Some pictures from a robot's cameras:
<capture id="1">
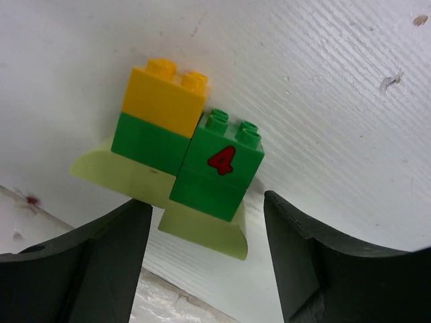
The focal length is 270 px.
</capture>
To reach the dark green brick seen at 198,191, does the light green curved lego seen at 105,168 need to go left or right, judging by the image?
right

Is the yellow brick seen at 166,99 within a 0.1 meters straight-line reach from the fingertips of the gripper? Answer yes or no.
yes

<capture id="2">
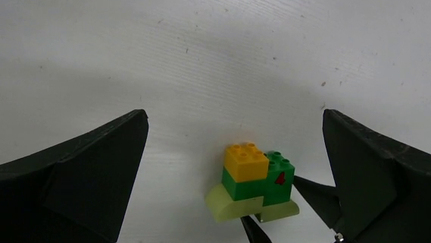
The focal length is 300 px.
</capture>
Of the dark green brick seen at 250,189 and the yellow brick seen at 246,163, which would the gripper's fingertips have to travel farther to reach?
the dark green brick

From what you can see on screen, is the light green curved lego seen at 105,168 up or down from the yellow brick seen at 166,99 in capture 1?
down

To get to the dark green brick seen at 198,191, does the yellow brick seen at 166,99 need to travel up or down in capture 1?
down

